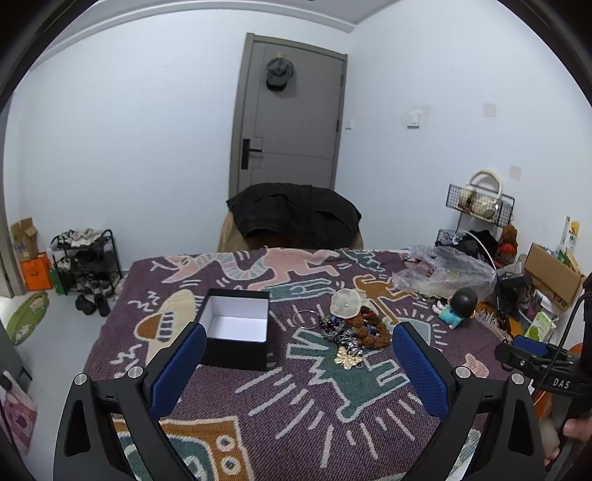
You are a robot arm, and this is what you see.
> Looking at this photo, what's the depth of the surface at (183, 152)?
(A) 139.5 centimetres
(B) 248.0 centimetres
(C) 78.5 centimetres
A
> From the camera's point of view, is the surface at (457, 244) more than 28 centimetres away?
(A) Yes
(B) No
A
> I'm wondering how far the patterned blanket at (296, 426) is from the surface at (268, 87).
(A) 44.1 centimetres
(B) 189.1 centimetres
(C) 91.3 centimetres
B
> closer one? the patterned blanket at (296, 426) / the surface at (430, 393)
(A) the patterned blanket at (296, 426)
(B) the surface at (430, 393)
B
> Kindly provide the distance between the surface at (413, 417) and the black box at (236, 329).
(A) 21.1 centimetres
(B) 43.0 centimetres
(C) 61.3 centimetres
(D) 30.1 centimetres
D
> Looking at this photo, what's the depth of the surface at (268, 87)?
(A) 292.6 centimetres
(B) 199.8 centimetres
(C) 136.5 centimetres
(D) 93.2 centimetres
C
